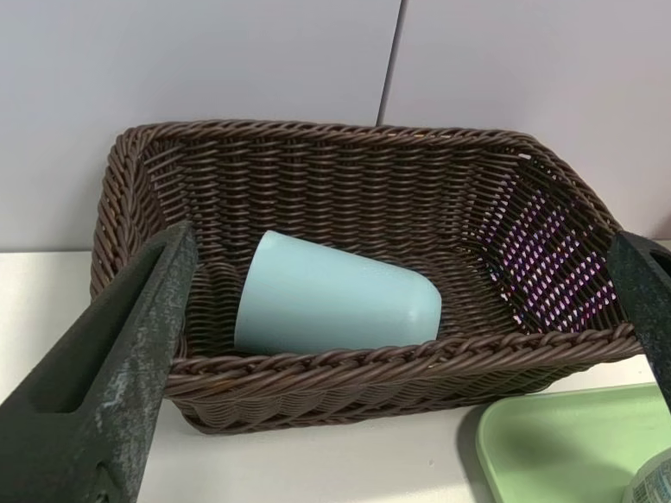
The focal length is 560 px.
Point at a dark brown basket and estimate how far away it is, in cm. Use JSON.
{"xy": [459, 204], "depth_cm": 42.9}
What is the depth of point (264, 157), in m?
0.363
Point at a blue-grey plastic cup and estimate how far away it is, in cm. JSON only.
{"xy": [326, 301], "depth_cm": 28.9}
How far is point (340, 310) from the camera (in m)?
0.289
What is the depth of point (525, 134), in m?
0.406
